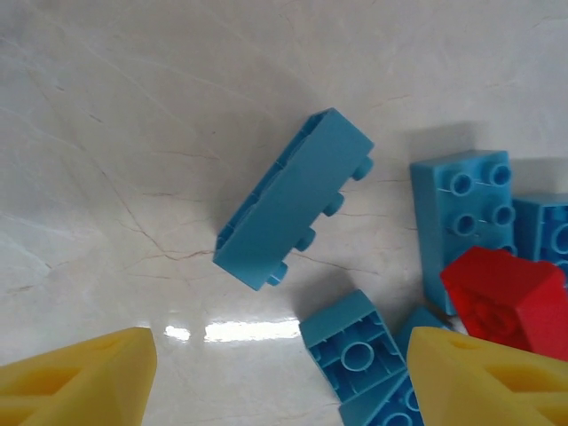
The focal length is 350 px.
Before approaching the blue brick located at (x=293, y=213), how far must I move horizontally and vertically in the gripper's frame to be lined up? Right by 4mm and up by 22mm
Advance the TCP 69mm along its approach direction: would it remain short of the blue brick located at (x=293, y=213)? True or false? False
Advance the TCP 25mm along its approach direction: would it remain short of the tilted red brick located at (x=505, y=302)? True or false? False
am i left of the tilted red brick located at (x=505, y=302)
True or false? True
